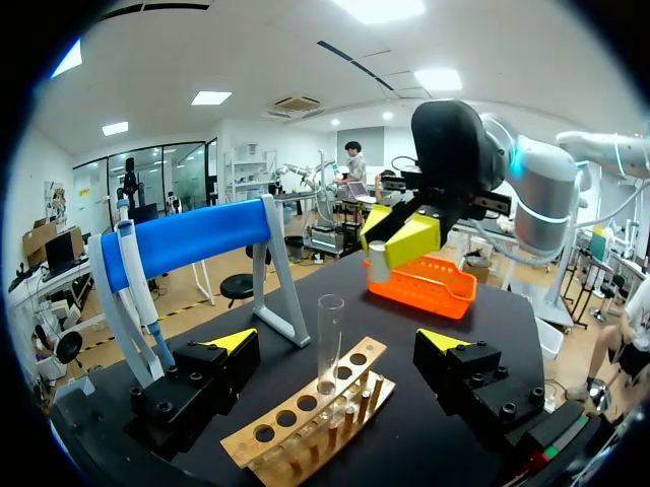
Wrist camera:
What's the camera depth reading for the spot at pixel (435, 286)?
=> It's roughly 0.44 m from the lens.
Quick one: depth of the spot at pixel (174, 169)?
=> Close to 4.04 m.
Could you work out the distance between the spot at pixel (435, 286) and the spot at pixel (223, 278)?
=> Estimated: 2.36 m.
